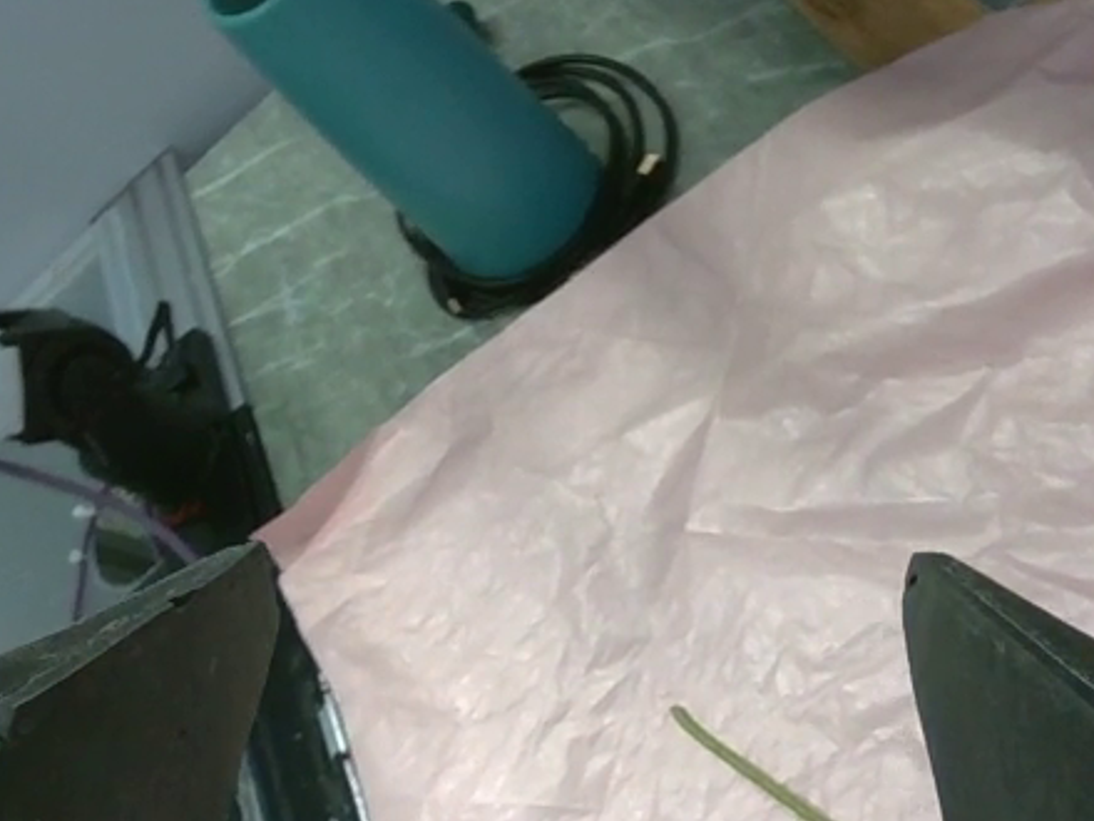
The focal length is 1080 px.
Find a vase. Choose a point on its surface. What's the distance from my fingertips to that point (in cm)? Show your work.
Where the fingertips would meet: pixel (582, 573), depth ≈ 14.9 cm
Vase: pixel (374, 58), depth ≈ 47.0 cm
Forward = object depth − fingertip depth = 47.0 − 14.9 = 32.1 cm
Right of the fingertips ≈ -10.4 cm
Down from the fingertips ≈ -18.4 cm
Total distance = √(forward² + right² + down²) = √(32.1² + (-10.4)² + (-18.4)²) = 38.4 cm
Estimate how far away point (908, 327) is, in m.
0.462
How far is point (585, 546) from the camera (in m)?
0.520
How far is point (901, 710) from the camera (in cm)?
42.7
